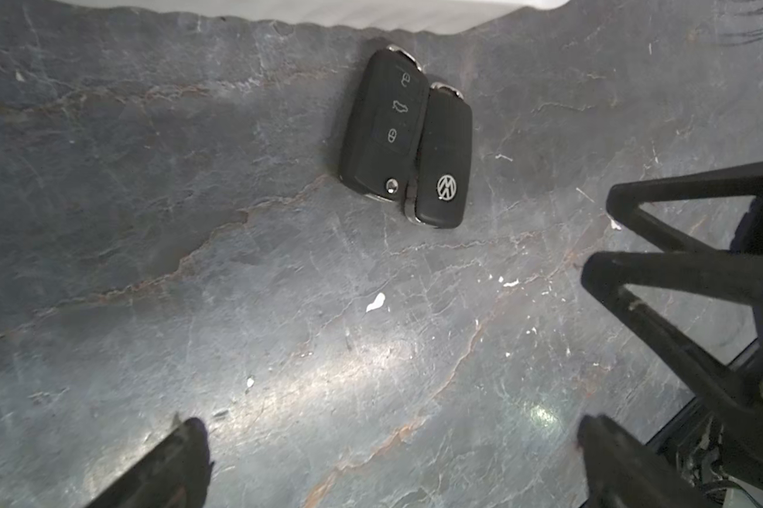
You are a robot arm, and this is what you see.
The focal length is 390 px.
In reality, the black key at pixel (388, 111) is 3.4 cm wide.
From the viewpoint of this photo, the black key at pixel (388, 111) is 17.8 cm away.
Based on the photo, the length of the black key at pixel (388, 111) is estimated at 6.8 cm.
